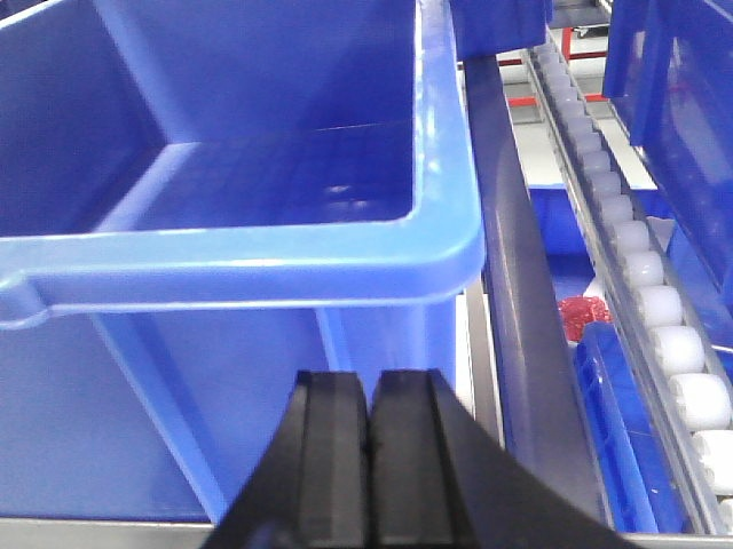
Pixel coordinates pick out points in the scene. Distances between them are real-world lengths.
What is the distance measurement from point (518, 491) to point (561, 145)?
0.533 meters

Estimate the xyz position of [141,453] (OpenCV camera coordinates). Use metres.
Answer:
(-0.086, 0.076, 0.219)

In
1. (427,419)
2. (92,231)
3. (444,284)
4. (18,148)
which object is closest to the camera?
(427,419)

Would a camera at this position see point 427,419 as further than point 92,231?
No

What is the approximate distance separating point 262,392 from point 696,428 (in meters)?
0.243

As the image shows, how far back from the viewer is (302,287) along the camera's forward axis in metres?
0.143

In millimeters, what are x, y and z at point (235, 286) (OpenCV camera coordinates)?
(-33, 8, 145)

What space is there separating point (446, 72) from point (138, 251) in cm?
14.9

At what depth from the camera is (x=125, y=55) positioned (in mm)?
581

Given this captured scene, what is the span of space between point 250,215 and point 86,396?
1.014ft

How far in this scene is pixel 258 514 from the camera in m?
0.073

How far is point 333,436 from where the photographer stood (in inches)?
3.54

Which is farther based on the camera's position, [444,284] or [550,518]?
[444,284]

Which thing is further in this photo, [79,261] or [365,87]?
[365,87]

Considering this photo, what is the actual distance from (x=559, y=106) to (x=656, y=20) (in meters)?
0.172

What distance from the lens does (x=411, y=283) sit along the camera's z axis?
139mm

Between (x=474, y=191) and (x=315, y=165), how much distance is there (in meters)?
0.407

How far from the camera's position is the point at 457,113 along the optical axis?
0.200 m

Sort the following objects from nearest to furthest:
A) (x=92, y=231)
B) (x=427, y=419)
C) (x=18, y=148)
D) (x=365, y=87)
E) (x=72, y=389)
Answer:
(x=427, y=419), (x=72, y=389), (x=18, y=148), (x=92, y=231), (x=365, y=87)

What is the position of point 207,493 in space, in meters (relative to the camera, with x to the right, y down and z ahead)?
(-0.062, 0.094, 0.226)

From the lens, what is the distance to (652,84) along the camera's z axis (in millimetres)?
448

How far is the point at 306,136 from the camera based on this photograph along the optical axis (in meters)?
0.605

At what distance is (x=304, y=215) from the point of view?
48.4cm
